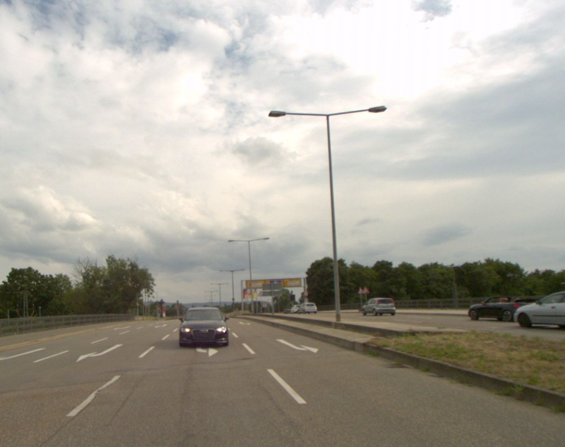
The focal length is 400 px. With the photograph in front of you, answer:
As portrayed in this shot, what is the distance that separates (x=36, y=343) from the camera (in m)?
16.6

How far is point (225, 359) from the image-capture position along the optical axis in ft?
38.3

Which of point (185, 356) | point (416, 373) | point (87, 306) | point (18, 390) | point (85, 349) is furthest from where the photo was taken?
point (87, 306)

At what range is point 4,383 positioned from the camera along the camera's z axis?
24.8ft

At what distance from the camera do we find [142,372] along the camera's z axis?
8880mm

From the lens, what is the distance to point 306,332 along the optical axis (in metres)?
19.0

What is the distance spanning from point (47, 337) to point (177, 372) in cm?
1510

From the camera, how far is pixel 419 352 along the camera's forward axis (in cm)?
1055

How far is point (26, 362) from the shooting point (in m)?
10.6

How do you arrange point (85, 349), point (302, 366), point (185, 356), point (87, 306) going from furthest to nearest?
point (87, 306) > point (85, 349) > point (185, 356) > point (302, 366)

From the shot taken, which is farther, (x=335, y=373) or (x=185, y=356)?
(x=185, y=356)

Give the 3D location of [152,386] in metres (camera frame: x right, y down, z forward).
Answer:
(-2.64, 3.28, 7.40)

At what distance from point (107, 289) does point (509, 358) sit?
63207mm

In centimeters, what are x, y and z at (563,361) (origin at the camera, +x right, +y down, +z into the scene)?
(520, 271, 865)

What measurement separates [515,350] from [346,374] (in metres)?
3.79

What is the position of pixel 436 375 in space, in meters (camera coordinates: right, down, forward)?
(2.97, 3.04, 8.40)

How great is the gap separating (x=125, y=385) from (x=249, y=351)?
258 inches

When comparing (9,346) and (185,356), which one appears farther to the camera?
(9,346)

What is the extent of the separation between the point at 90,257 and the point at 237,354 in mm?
51768

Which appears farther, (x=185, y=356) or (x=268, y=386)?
(x=185, y=356)

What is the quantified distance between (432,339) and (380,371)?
3.30 meters

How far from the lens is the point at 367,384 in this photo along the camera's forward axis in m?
8.45

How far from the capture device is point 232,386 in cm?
782
